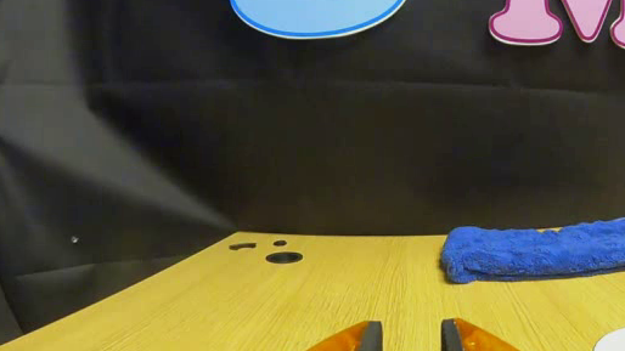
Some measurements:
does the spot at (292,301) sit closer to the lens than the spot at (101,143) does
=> Yes.
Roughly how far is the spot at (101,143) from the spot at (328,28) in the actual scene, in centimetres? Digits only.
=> 47.0
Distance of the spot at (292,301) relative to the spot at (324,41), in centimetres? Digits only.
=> 40.9
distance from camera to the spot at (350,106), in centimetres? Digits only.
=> 57.7
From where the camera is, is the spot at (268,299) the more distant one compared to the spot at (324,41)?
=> No.
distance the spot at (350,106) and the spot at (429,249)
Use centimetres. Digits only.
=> 27.7
